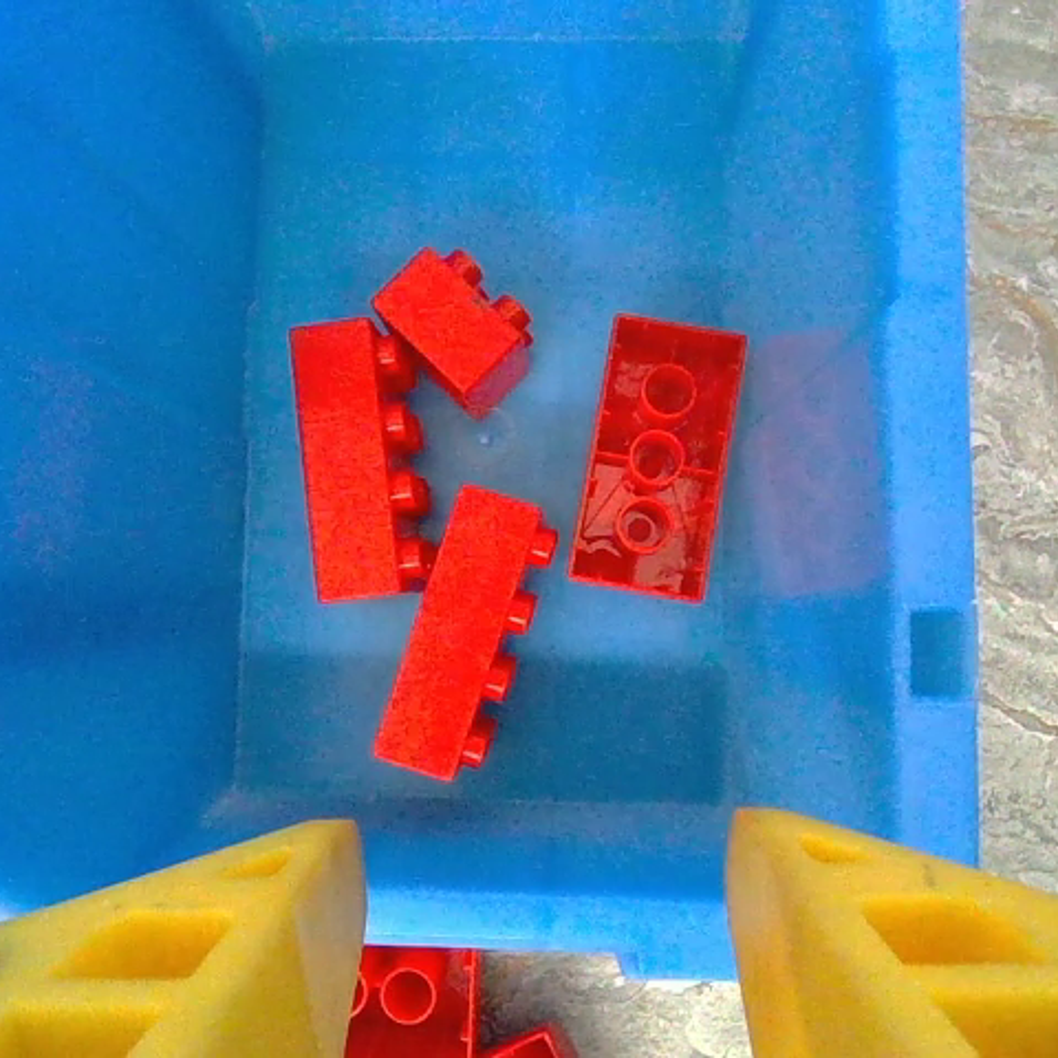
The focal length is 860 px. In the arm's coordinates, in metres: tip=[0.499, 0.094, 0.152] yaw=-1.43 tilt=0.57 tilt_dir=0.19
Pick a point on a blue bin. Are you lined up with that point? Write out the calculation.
Blue bin: pixel (867, 331)
Going straight down, the gripper lands at: (561, 731)
Offset right in the picture ≈ 0.048 m
Offset up in the picture ≈ 0.067 m
Picture right, in the arm's axes = (cos(yaw), sin(yaw)) = (cos(-1.43), sin(-1.43)) = (0.140, -0.990)
Picture up, in the arm's axes = (-sin(yaw), cos(yaw)) = (0.990, 0.140)
Move = offset right × picture right + offset up × picture up = 0.048 × (0.140, -0.990) + 0.067 × (0.990, 0.140) = (0.073, -0.038) m
Goal = tip + move = (0.499, 0.094) + (0.073, -0.038) = (0.572, 0.056) m
Length of the move = √(0.073² + (-0.038)²) = 0.082 m
Lined up (within 0.02 m)? 0.082 ≥ 0.02, so no
